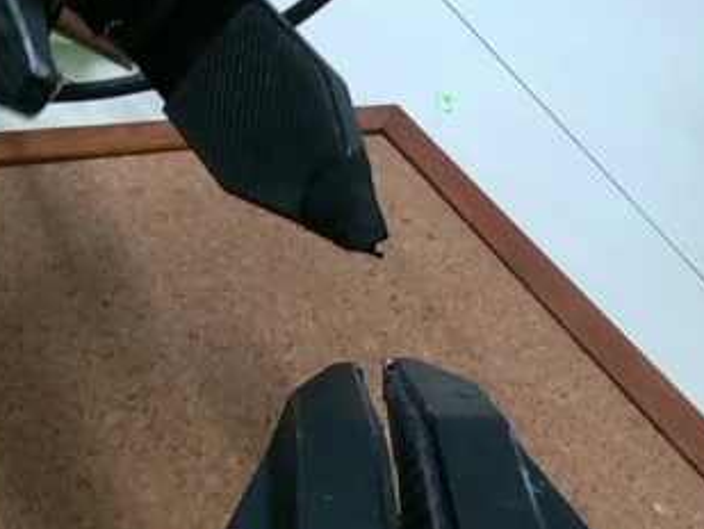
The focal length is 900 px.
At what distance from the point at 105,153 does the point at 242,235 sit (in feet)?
0.200

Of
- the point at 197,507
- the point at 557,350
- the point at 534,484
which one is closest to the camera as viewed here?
the point at 534,484

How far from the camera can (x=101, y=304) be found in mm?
253

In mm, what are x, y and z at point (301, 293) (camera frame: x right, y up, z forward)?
(-16, -9, 278)

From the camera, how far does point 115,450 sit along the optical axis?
0.213 m

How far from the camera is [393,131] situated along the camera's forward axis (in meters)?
0.372

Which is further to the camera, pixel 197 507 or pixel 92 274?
pixel 92 274

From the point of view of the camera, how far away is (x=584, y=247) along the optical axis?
36.5cm

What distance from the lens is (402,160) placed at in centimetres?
35.6

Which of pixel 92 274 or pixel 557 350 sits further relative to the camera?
pixel 557 350

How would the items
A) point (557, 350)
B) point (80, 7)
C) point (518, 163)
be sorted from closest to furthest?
point (80, 7) → point (557, 350) → point (518, 163)

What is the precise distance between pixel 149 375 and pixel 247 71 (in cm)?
9.3

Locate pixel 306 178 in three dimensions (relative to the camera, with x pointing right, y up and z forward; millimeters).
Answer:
(-9, 17, 175)

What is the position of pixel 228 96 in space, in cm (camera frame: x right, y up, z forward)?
(-2.5, 3.4, 18.2)

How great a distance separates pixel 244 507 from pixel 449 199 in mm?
272

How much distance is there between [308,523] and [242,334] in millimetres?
191

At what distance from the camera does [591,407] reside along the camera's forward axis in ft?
0.881

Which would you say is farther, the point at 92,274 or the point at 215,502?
the point at 92,274

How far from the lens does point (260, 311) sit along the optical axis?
0.266 metres

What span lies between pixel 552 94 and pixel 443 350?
24.3 cm

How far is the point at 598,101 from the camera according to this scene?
1.582 feet

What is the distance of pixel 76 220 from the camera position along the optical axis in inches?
11.04

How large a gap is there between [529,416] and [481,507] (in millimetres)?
195
